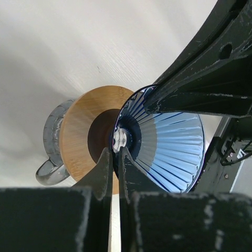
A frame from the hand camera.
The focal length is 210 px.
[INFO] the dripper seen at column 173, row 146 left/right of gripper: right
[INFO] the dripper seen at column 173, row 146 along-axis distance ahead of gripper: 0.028 metres
